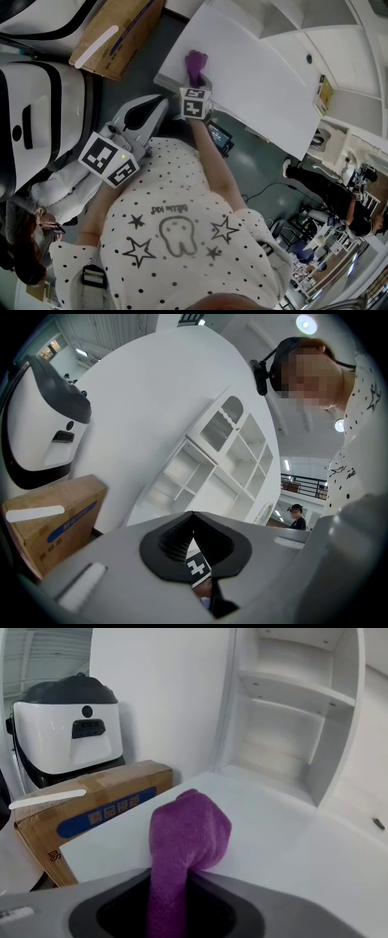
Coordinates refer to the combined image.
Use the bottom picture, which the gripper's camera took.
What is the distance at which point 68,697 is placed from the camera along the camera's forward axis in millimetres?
385

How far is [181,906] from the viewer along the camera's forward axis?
0.072m

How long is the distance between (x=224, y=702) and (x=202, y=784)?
19.9 cm

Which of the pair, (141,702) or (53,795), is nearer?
(53,795)

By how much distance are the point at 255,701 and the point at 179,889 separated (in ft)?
1.874

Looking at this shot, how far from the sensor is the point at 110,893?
0.052 metres

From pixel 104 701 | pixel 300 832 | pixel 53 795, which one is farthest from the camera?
pixel 104 701

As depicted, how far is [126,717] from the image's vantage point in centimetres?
82.9

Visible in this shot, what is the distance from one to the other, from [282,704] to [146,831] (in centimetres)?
54.4

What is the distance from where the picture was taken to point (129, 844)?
128 mm

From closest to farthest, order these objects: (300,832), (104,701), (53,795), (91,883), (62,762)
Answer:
(91,883)
(300,832)
(53,795)
(62,762)
(104,701)

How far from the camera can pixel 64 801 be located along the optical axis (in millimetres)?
274

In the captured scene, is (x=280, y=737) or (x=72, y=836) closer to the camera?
(x=72, y=836)

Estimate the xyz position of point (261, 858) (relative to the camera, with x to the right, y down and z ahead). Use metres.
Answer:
(0.081, 0.084, 0.146)

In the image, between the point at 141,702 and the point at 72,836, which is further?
the point at 141,702

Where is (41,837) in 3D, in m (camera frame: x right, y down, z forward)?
(-0.391, 0.133, 0.222)

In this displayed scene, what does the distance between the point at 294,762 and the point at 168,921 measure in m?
0.563

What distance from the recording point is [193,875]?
3.41 inches

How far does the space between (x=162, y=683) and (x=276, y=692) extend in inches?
21.64

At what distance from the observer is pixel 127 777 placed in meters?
0.465

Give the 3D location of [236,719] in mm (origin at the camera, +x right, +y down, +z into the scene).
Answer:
(113, -166, 363)

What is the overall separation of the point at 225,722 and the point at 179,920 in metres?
0.359

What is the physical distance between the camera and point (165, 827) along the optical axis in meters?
0.101
